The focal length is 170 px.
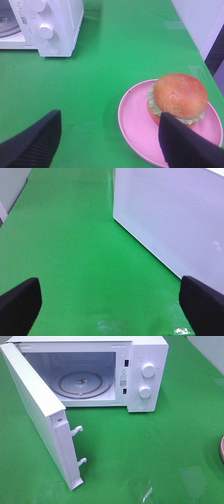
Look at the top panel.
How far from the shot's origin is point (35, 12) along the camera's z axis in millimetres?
418

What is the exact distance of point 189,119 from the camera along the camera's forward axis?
32.7 centimetres

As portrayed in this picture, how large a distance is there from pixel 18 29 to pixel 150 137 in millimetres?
495

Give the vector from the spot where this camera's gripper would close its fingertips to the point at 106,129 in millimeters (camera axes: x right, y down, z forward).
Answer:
(-11, 82, 256)

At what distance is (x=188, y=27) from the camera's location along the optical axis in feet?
2.070

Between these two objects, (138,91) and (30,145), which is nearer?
(30,145)

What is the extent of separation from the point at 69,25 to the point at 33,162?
45.1 centimetres

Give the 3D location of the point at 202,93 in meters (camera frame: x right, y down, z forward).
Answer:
(0.166, 0.030, 0.323)

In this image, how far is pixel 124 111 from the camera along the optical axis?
0.399 m

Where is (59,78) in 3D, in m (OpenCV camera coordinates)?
(-0.143, 0.003, 0.480)

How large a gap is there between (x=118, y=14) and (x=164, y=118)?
2.194 ft

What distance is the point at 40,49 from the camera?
49.9 centimetres

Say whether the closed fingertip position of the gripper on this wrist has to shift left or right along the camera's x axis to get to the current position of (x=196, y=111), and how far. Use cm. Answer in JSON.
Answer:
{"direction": "right", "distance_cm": 15.3}

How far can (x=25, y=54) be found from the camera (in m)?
0.550

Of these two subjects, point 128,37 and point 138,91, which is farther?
point 128,37

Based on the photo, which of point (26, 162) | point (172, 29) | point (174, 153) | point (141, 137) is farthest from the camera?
point (172, 29)

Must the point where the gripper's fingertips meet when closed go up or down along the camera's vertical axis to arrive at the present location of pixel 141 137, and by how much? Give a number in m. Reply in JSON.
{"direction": "down", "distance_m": 0.091}

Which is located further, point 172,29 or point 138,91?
point 172,29

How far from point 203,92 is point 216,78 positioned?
3.663ft

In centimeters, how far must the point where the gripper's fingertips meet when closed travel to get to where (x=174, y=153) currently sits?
4.2

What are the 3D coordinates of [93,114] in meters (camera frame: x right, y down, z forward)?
(-0.043, 0.086, 0.401)

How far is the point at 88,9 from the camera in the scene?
75.3cm

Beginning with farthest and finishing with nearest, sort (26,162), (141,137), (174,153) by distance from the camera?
(141,137) > (174,153) > (26,162)

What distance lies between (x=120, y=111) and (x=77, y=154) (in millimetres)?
118

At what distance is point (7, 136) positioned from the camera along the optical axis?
36.9 cm

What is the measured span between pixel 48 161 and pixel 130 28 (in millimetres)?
605

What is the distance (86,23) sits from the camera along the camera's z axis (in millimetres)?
672
